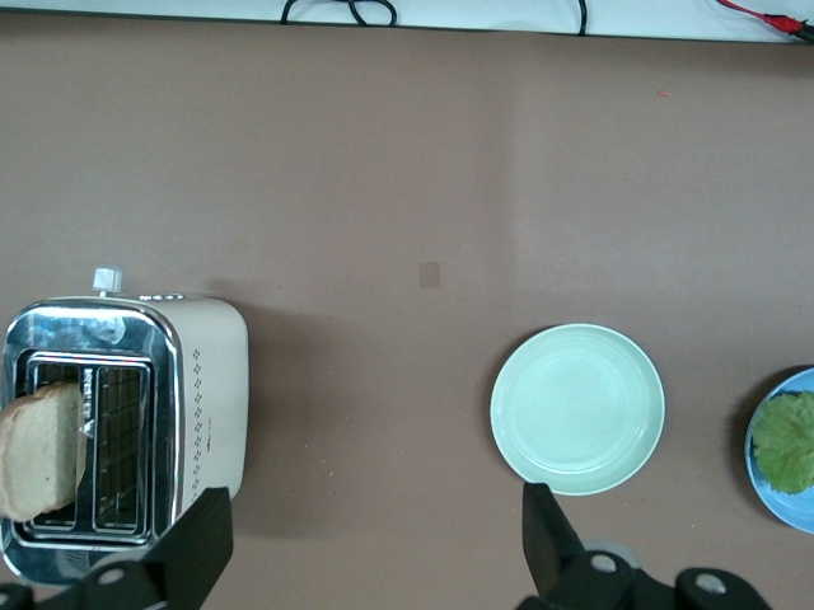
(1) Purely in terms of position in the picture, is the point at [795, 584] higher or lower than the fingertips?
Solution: Lower
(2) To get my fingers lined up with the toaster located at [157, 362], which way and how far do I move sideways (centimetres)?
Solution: 19.9 centimetres left
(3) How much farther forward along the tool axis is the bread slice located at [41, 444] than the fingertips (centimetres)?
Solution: 22.4 centimetres
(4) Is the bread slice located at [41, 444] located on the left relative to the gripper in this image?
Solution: Yes
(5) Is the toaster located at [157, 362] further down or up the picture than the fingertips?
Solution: Up
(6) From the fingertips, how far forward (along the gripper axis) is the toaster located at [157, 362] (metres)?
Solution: 0.238 metres
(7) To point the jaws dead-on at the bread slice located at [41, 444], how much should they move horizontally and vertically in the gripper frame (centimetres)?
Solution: 28.8 centimetres left and 6.5 centimetres down
